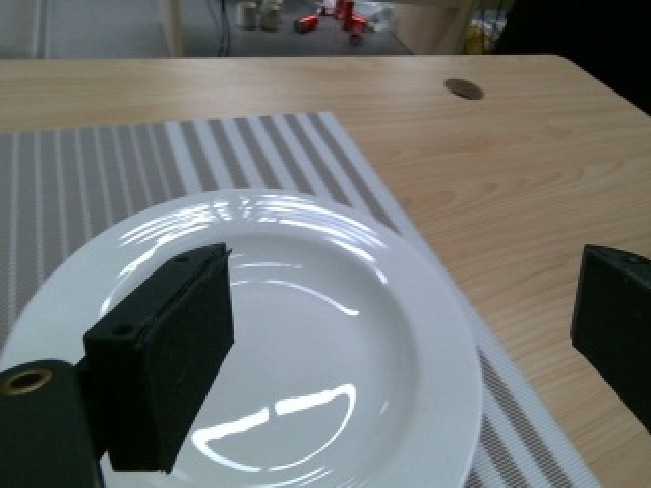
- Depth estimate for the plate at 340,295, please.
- about 26.0 centimetres
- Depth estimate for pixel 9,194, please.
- about 30.2 centimetres
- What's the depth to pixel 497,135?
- about 44.6 centimetres
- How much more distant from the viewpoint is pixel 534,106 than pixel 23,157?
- about 18.0 centimetres
